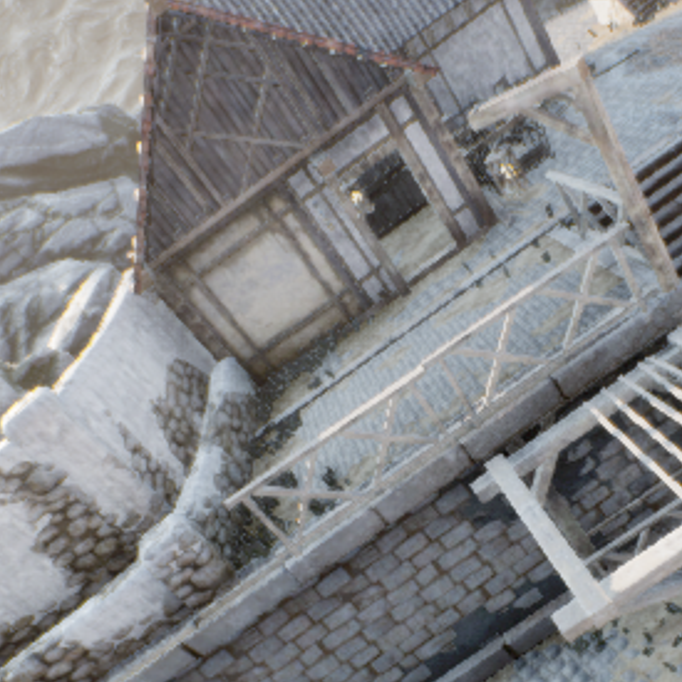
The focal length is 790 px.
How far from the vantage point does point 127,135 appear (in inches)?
1347

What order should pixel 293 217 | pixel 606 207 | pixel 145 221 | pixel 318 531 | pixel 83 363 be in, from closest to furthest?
pixel 318 531 → pixel 606 207 → pixel 83 363 → pixel 145 221 → pixel 293 217

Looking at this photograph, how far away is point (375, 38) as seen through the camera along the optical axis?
62.7 ft

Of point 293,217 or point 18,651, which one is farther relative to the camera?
point 293,217

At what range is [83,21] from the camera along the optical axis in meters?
80.2

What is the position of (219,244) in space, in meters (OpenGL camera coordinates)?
(-2.03, 1.55, -15.17)

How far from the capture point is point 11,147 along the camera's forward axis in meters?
34.2

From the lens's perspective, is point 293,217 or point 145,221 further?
point 293,217

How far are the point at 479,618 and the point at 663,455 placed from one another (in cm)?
352

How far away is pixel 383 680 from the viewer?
430 inches

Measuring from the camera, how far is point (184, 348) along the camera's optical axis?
50.5 ft

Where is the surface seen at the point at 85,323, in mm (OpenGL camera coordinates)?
(-6491, 206, -22513)

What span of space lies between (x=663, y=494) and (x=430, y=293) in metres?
6.00

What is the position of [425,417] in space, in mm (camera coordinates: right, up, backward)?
(1225, -1129, -11289)

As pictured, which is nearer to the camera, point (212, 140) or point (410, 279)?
point (212, 140)

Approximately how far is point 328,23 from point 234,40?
6.07 meters

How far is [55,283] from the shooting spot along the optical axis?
84.5 ft

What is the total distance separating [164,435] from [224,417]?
50.5 inches

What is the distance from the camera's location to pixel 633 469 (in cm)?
1053

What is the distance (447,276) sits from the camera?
1514 centimetres

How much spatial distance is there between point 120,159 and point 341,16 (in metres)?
16.3

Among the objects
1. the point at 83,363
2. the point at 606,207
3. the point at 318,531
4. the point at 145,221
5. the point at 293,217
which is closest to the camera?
the point at 318,531

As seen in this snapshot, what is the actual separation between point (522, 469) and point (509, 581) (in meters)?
2.22
